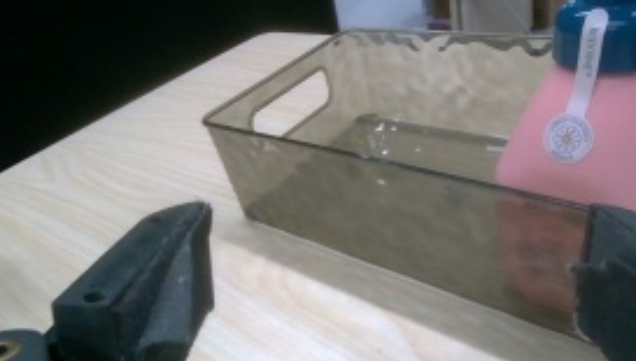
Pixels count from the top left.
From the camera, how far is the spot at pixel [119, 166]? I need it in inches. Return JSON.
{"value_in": 18.3}
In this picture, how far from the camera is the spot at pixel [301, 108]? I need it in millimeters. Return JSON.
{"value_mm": 481}
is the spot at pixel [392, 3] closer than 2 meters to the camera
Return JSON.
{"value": false}
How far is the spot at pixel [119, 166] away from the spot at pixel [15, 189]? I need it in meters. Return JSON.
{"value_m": 0.101}
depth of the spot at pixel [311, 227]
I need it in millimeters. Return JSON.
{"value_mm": 303}
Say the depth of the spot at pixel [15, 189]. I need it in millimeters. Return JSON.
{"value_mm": 475}
